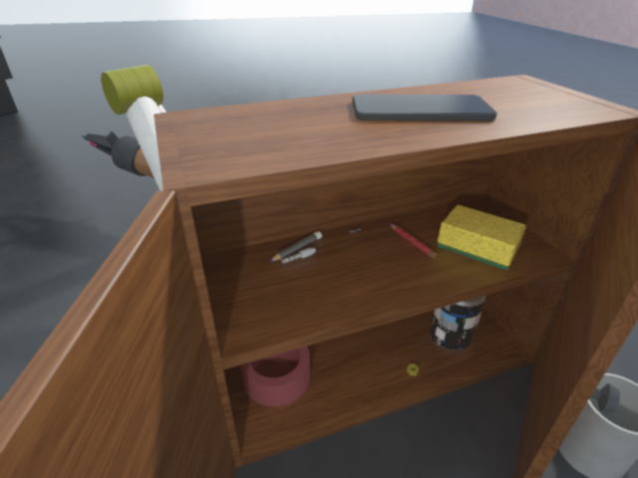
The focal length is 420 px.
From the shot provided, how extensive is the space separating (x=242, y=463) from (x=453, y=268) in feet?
1.26

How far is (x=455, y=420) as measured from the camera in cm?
61.3

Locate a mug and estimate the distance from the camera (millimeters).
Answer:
(601,437), 508 millimeters

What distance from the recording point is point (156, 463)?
291 millimetres

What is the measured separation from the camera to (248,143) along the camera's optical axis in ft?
1.28

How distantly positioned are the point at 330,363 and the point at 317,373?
1.13 inches

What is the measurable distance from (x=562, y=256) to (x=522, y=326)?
0.540 ft

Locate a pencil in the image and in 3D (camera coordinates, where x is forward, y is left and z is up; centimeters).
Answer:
(296, 246), at (58.5, 3.2, -1.1)

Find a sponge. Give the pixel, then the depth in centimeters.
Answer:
[480,236], 55.4 centimeters

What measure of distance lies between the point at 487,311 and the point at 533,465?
0.34 m

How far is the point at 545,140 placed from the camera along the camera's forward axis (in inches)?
16.84

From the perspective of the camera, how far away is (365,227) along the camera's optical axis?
642 millimetres

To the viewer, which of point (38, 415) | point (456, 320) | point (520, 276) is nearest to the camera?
point (38, 415)

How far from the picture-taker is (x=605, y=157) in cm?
50.4

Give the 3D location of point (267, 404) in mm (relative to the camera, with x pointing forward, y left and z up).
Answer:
(612, 75, -244)

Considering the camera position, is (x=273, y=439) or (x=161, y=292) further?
(x=273, y=439)

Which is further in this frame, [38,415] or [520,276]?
[520,276]

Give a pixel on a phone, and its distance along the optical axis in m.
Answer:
(422,108), 0.455 m

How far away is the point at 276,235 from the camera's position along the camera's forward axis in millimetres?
609

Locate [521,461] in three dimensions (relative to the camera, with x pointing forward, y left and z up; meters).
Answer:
(0.523, -0.255, -0.280)

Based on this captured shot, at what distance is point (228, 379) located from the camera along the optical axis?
65.0 cm
